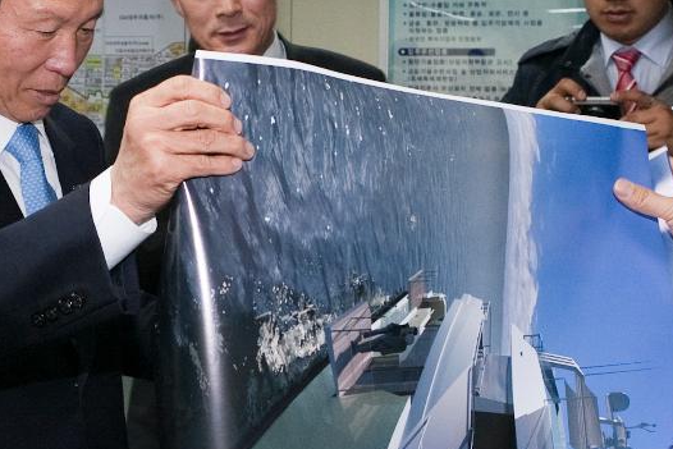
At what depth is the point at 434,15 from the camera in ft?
19.0

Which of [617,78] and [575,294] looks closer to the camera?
[575,294]

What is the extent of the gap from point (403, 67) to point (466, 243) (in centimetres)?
472

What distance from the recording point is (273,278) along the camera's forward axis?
117 centimetres

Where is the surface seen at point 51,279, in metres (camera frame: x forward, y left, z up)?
(1.26, 0.32, -0.06)

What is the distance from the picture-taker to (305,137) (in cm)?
120

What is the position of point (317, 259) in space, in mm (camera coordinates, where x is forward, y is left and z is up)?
(1182, 20, -35)

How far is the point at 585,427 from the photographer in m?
1.25

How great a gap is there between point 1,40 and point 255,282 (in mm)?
704

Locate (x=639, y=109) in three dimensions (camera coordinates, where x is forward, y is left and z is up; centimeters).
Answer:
(220, -55, 22)

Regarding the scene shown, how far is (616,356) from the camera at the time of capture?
128 cm

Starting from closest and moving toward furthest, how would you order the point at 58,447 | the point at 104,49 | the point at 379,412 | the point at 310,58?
the point at 379,412
the point at 58,447
the point at 310,58
the point at 104,49

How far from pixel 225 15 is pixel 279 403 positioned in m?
1.80

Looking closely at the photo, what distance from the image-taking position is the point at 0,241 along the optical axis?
1.28 metres

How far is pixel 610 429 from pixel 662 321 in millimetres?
137

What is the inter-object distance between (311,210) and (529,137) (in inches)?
10.8

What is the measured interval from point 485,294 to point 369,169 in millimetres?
181

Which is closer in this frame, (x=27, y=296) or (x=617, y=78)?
(x=27, y=296)

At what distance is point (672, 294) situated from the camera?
1330mm

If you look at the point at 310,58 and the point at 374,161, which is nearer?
the point at 374,161

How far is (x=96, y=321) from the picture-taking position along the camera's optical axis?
1.29 metres

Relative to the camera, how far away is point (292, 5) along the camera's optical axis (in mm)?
6105

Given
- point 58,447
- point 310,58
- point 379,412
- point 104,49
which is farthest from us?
point 104,49
